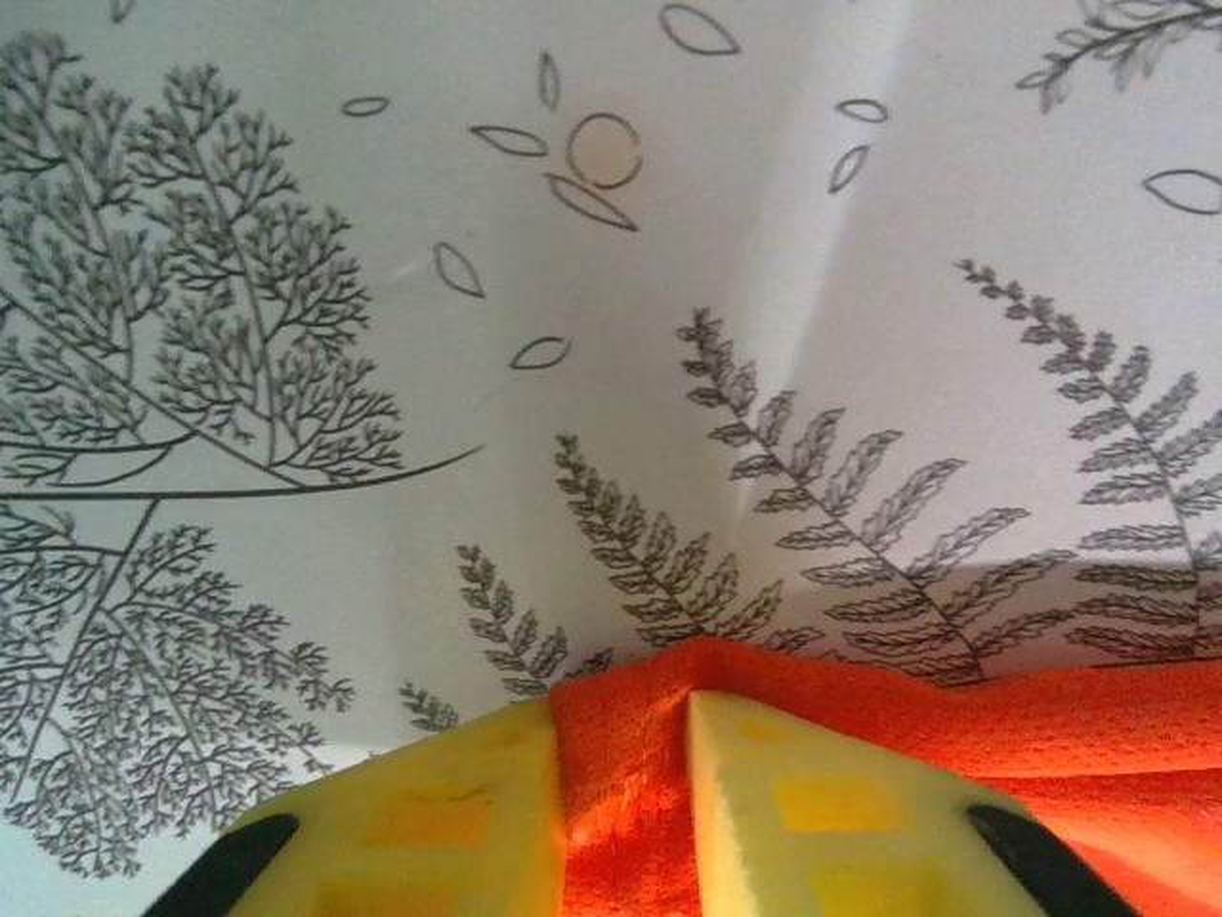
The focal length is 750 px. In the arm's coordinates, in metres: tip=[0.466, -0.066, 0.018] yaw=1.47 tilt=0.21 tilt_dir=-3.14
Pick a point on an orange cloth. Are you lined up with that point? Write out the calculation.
Orange cloth: at (1110, 753)
Where the gripper would land: (631, 731)
Error right in the picture: about 0.055 m
Error up in the picture: about 0.003 m
Picture right, in the arm's axes = (cos(yaw), sin(yaw)) = (cos(1.47), sin(1.47)) = (0.101, 0.995)
Picture up, in the arm's axes = (-sin(yaw), cos(yaw)) = (-0.995, 0.101)
Move = error right * picture right + error up * picture up = 0.055 * (0.101, 0.995) + 0.003 * (-0.995, 0.101) = (0.003, 0.055) m
New position = tip + move = (0.466, -0.066) + (0.003, 0.055) = (0.469, -0.011) m
Length of the move = sqrt(0.003^2 + 0.055^2) = 0.055 m
Lined up (within 0.02 m)? 0.055 >= 0.02, so no
